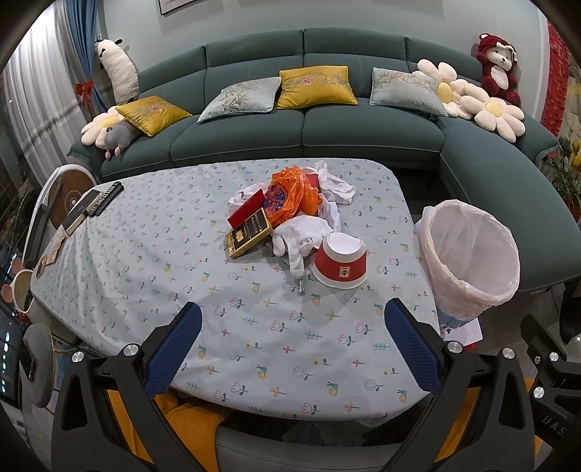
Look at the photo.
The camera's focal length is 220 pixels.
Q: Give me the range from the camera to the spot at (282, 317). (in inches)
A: 12.4
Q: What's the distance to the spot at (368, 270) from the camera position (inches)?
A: 13.9
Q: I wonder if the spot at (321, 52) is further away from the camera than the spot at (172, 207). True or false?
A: True
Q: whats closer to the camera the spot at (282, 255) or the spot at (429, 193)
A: spot at (282, 255)
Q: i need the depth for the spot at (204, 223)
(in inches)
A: 18.4
